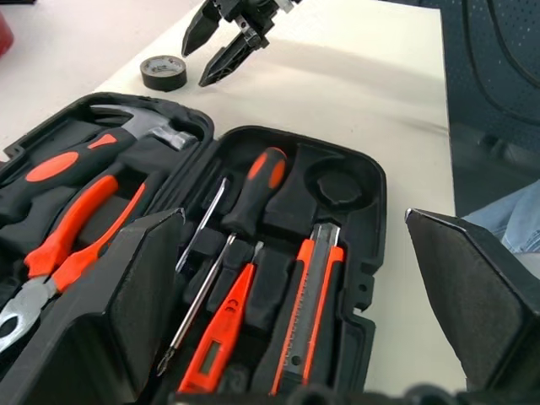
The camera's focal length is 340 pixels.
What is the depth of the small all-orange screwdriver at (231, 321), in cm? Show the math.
Actual size ≈ 1.6 cm
Edge pixels: (215, 314), (241, 326)
Size in pixels = sqrt((241 - 215)^2 + (326 - 314)^2) = 29 px
Distance from the camera = focal length * actual size / size in pixels = 340 * 1.6 / 29 = 18.8 cm
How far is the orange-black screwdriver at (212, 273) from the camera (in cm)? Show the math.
Actual size ≈ 17.7 cm
Edge pixels: (158, 375), (280, 149)
Size in pixels = sqrt((280 - 158)^2 + (375 - 149)^2) = 257 px
Distance from the camera = focal length * actual size / size in pixels = 340 * 17.7 / 257 = 23.4 cm
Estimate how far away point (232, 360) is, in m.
0.173
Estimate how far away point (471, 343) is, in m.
0.071
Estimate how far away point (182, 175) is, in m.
0.245
